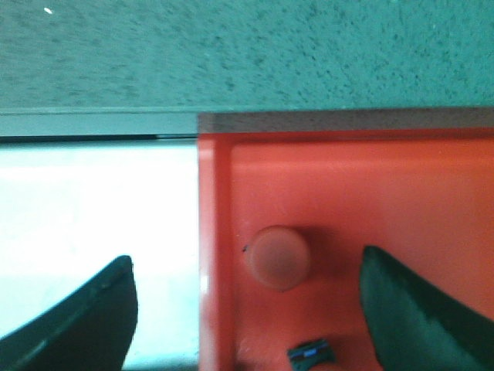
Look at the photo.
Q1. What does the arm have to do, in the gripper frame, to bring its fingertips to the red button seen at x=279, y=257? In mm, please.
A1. 16 mm right / 49 mm down / 89 mm forward

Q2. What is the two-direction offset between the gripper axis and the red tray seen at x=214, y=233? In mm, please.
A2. 25 mm left / 56 mm down

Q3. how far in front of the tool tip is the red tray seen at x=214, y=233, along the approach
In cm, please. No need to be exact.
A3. 13 cm

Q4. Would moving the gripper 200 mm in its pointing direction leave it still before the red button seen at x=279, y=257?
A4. nope

